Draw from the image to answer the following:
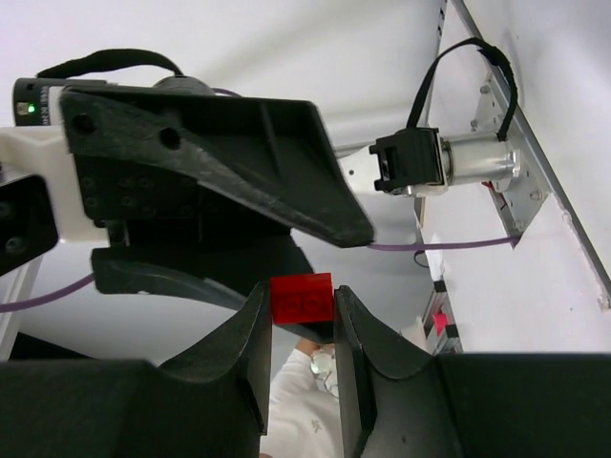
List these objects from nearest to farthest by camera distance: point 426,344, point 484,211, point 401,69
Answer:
point 484,211
point 401,69
point 426,344

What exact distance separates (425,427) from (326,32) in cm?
76.3

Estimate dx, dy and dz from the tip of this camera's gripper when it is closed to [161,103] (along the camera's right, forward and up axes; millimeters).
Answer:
(-58, 1, 74)

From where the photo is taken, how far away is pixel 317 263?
1458 millimetres

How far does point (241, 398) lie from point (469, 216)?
0.658 metres

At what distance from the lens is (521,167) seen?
0.438 meters

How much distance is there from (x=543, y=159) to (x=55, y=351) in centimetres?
235.8

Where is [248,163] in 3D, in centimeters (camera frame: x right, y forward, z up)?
(-2.4, 14.1, 2.6)

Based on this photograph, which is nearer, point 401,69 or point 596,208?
point 596,208

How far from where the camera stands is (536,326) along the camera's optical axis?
45.9 centimetres

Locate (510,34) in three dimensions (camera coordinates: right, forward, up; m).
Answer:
(0.234, 0.440, 0.236)

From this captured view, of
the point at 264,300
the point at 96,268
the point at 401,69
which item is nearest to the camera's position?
the point at 264,300

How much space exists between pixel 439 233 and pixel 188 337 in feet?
5.058

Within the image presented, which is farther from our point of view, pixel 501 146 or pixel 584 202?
pixel 501 146

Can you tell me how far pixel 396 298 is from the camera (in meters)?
1.754

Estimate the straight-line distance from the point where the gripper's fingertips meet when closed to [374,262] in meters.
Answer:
1.369

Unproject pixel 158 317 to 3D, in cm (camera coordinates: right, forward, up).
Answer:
(-72.1, 174.6, -39.0)

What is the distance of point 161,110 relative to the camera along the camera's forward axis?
0.149 m

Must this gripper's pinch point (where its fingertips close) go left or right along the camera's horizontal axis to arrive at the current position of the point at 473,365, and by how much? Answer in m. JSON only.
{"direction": "right", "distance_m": 0.017}

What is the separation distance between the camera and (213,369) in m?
0.066

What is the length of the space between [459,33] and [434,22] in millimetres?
136

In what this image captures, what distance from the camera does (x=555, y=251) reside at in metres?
0.397

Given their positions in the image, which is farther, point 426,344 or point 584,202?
point 426,344

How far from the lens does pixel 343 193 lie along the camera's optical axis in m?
0.135

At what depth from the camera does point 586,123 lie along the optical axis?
329 millimetres

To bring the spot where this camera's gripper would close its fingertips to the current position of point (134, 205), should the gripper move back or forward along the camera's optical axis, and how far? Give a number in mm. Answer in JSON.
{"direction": "forward", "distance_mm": 30}

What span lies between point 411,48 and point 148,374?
2.686 feet
